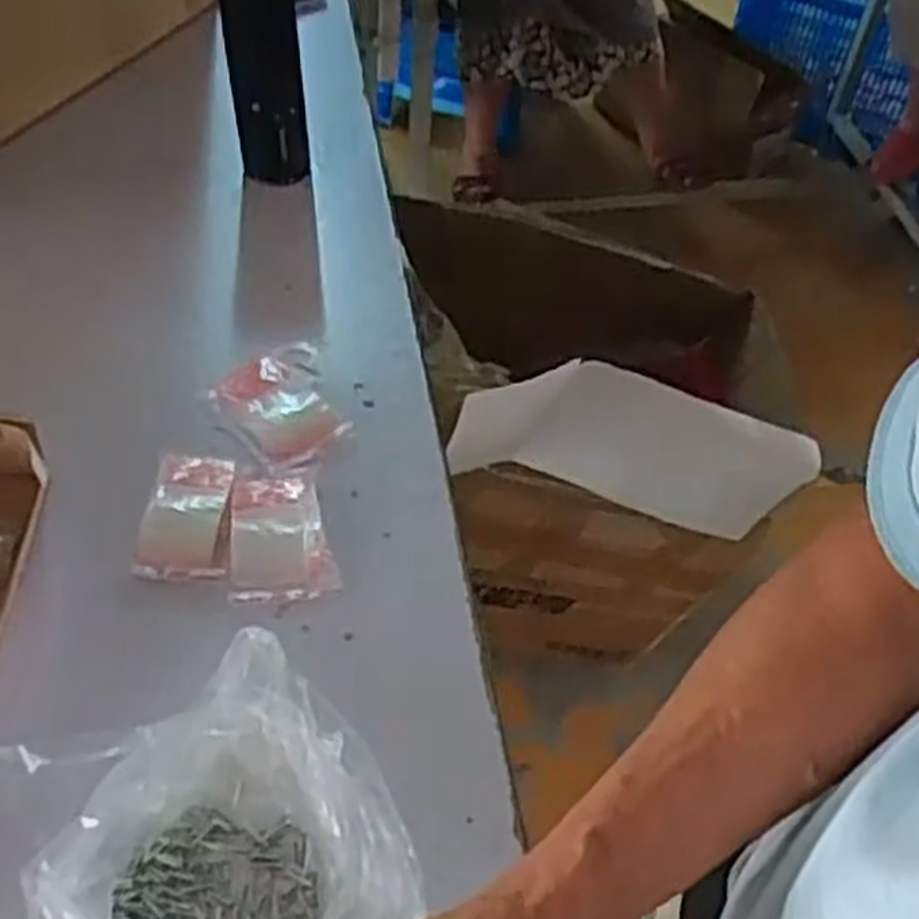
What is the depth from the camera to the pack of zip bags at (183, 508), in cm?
76.6
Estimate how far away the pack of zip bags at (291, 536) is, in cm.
76.7
